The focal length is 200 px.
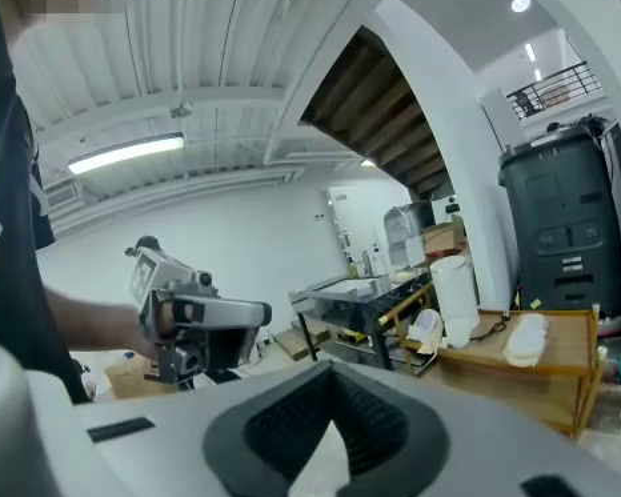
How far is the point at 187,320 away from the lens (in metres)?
0.191

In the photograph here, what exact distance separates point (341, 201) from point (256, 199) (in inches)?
64.66

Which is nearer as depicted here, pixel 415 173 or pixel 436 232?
pixel 436 232

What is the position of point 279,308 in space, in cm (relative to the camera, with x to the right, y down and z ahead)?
(-53.7, 99.5, 328.9)

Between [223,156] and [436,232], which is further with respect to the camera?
[223,156]

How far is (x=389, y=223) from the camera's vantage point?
2.384 m

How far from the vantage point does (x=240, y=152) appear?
297.8 cm

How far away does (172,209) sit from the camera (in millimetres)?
3004

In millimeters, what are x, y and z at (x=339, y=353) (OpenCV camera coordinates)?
(222, 865, 1512)

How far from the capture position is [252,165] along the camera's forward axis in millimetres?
3425

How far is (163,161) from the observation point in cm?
245.9

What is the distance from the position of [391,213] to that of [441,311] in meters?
1.914

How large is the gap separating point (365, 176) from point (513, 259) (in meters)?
3.668

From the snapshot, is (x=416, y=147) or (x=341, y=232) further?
(x=341, y=232)

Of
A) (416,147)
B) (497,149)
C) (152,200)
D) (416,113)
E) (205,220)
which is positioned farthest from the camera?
(205,220)

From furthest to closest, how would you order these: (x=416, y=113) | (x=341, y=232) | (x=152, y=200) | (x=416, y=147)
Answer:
(x=341, y=232)
(x=152, y=200)
(x=416, y=147)
(x=416, y=113)

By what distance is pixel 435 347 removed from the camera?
0.543 meters

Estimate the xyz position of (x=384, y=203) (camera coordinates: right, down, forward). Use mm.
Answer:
(1606, -1024, 4232)

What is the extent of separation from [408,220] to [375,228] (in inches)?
75.51

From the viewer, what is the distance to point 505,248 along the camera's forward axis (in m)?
0.975

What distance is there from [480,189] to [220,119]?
8.643 feet

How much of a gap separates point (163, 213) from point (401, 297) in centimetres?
359.2

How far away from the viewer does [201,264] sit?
9.914 ft
